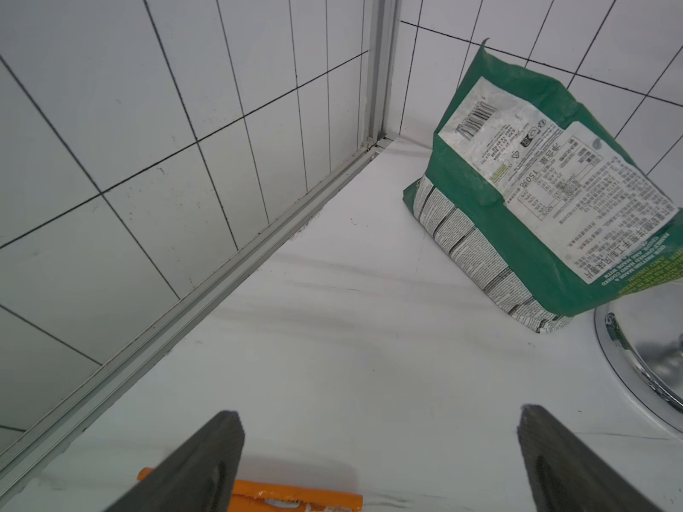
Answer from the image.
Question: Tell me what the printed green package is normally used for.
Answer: Holding a packaged product

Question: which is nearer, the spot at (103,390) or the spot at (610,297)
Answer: spot at (610,297)

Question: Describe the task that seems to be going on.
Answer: Possibly picking up the orange object

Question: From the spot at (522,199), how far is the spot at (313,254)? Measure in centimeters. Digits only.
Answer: 20.5

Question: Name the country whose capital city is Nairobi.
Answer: Nairobi is the capital of Kenya.

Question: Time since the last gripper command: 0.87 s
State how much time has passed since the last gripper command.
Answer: 0.87 s

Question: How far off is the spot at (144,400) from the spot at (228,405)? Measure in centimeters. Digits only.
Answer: 6.3

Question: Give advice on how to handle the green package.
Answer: Grip it gently to avoid tearing it

